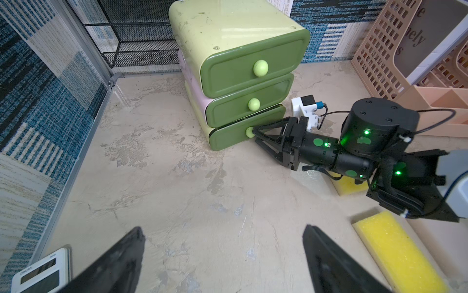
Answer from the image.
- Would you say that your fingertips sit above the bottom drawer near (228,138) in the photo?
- no
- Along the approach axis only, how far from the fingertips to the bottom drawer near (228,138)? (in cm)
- approximately 28.1 centimetres
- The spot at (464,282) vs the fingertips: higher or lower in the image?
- lower
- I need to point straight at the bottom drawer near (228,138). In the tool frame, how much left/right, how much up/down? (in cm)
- right 0.4 centimetres / down 7.5 centimetres
